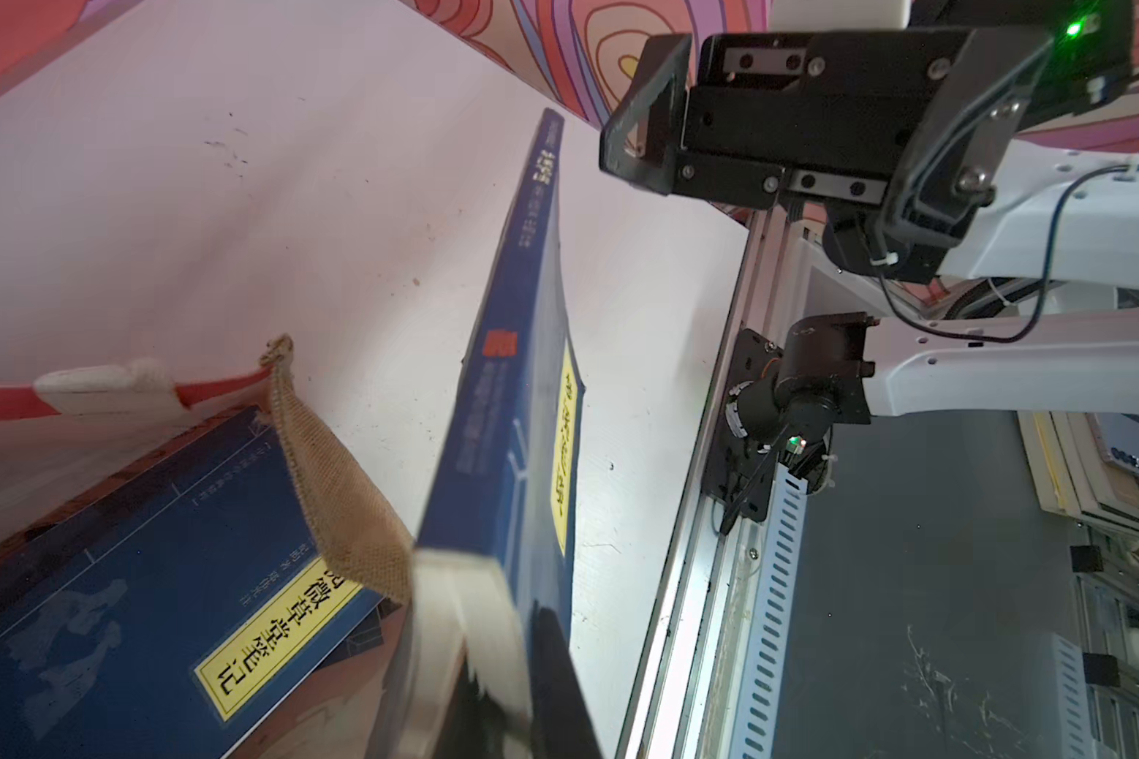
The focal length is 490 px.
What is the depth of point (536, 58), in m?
0.658
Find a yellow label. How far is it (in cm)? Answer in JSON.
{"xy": [254, 654], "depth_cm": 25.9}
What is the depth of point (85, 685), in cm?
24.4
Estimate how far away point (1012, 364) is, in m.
0.335
